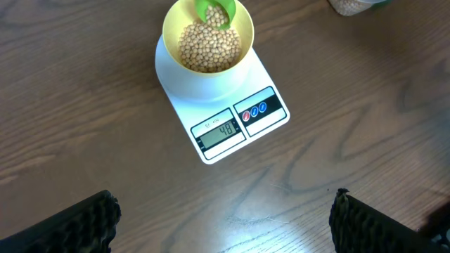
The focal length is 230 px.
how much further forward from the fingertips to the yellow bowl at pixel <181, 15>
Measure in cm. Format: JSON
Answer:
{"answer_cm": 28.5}
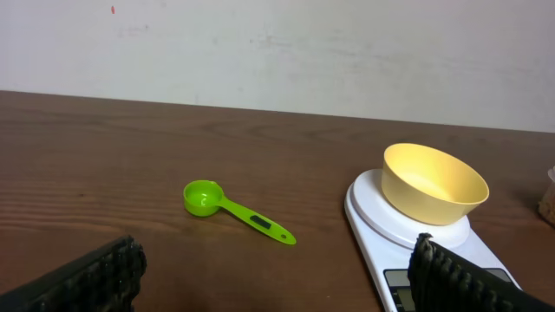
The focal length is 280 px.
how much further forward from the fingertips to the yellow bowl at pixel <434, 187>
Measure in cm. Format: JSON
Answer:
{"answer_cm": 24.4}
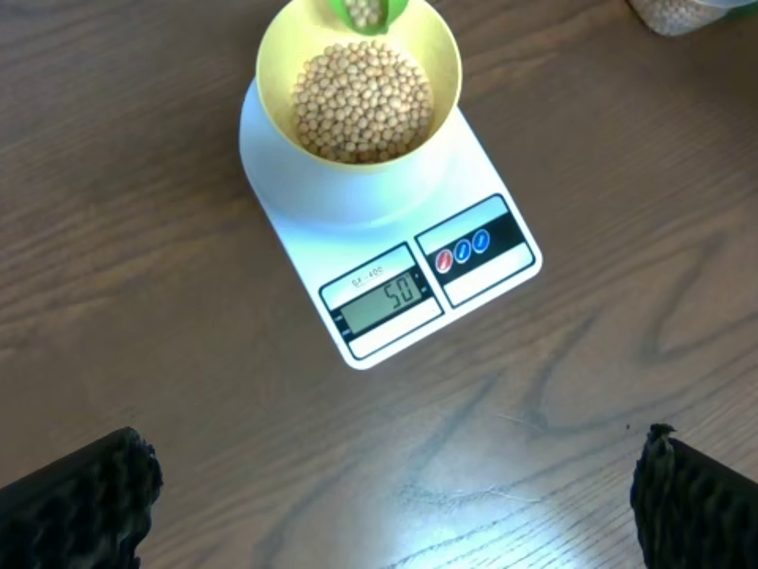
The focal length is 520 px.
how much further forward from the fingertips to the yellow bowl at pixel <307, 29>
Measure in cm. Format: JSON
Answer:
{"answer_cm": 28.7}
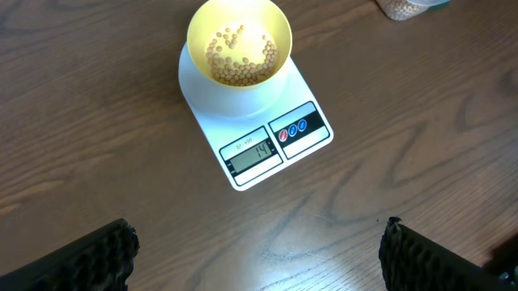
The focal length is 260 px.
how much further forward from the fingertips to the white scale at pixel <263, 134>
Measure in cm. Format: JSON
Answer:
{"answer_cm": 24.5}
